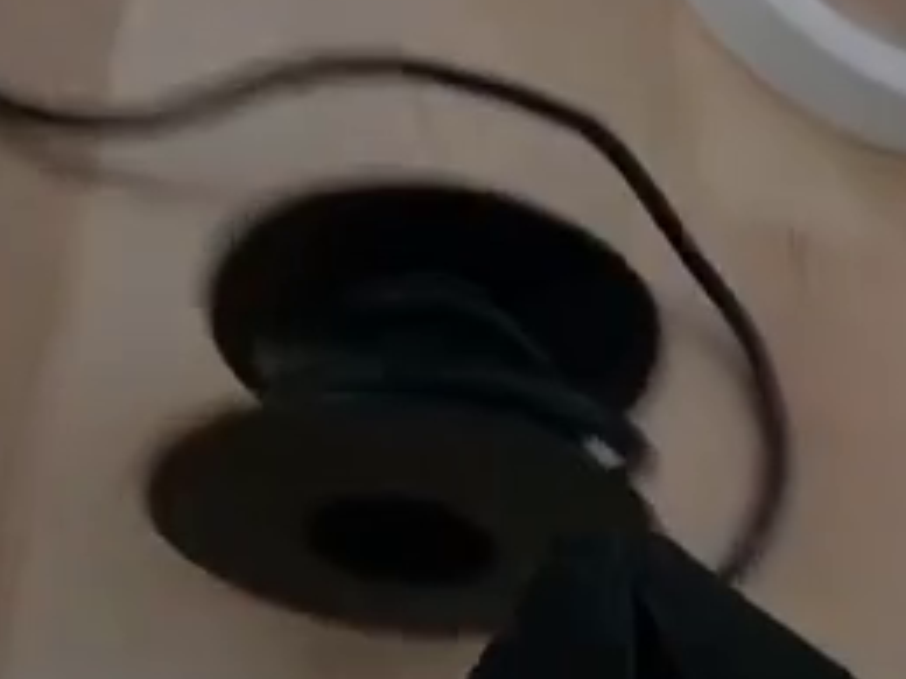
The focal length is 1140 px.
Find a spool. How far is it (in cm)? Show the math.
Position in the image: (432, 323)
Edges: (391, 628), (417, 187)
Apparent size = √((417 - 391)² + (628 - 187)²) = 442 px
Real size ≈ 6.3 cm
Distance = focal length × real size / apparent size = 1140 × 6.3 / 442 = 16.2 cm
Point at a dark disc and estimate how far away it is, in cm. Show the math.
Position in the image: (348, 243)
Edges: (215, 281), (652, 303)
Apparent size = √((652 - 215)² + (303 - 281)²) = 438 px
Real size ≈ 5.9 cm
Distance = focal length × real size / apparent size = 1140 × 5.9 / 438 = 15.4 cm
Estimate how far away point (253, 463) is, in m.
0.140
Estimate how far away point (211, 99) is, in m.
0.227
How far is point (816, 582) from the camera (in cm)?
21.7
